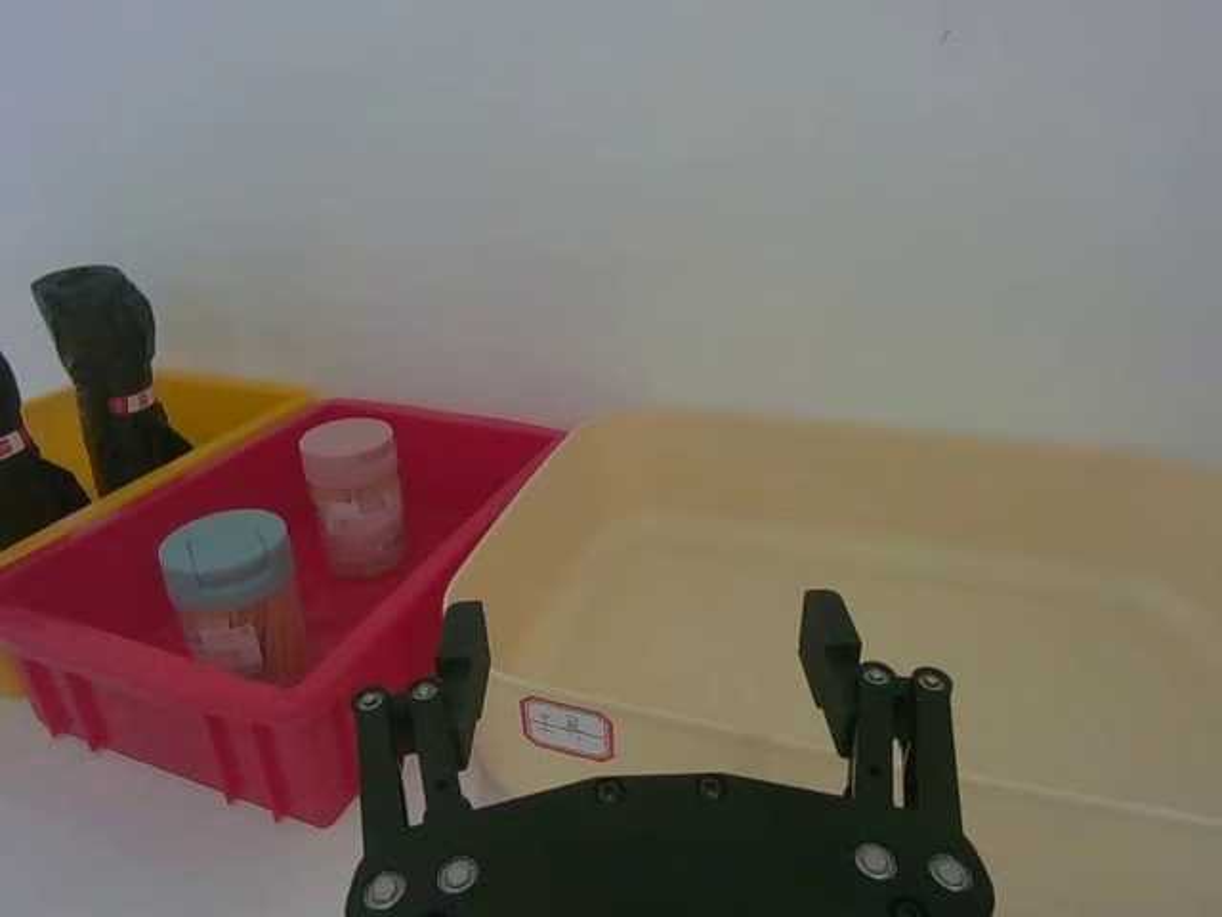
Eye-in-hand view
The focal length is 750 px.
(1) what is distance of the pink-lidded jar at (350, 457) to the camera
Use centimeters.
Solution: Roughly 39 centimeters.
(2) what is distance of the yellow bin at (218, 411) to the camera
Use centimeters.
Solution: Roughly 53 centimeters.
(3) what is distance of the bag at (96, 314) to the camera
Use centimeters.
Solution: Roughly 41 centimeters.
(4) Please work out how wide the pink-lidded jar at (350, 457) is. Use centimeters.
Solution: It measures about 5 centimeters.
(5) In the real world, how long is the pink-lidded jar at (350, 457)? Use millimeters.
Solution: About 91 millimeters.
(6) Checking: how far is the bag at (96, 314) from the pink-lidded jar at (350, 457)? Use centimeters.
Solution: Best guess: 17 centimeters.
